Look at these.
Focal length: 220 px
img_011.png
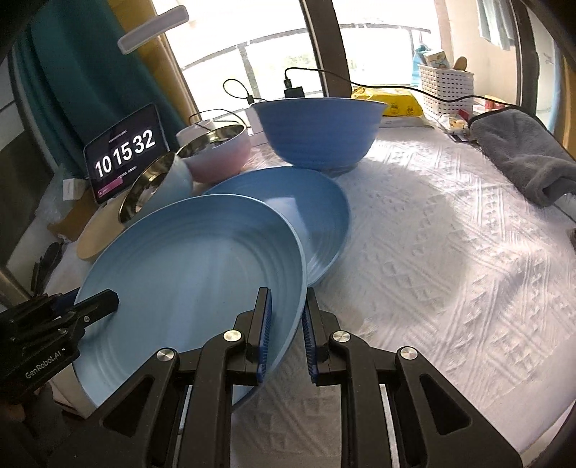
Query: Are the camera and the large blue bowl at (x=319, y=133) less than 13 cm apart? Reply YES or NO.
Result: NO
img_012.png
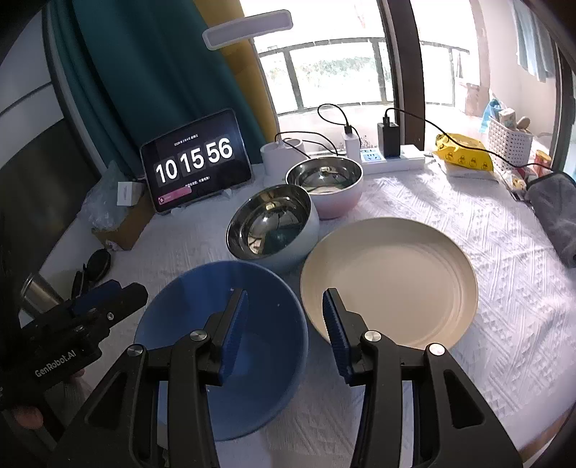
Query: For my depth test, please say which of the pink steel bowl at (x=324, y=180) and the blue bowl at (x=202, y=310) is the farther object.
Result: the pink steel bowl
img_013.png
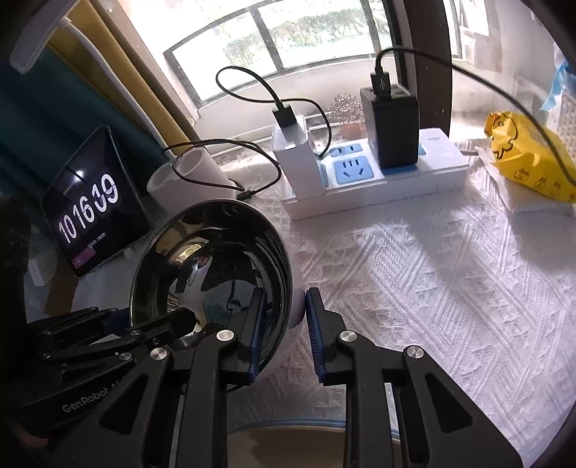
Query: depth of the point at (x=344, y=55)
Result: 113.5 cm
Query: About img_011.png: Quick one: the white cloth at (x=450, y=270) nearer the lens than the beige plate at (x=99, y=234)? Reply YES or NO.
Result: YES
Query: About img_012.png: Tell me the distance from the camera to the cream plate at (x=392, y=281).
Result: 22.4 cm
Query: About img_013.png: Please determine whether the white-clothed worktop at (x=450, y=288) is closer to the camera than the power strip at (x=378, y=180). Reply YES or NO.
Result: YES
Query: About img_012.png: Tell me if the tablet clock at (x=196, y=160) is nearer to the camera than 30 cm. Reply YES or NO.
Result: NO
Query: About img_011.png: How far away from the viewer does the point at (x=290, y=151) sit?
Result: 22.0 cm
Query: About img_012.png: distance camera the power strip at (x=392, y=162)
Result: 37.6 cm
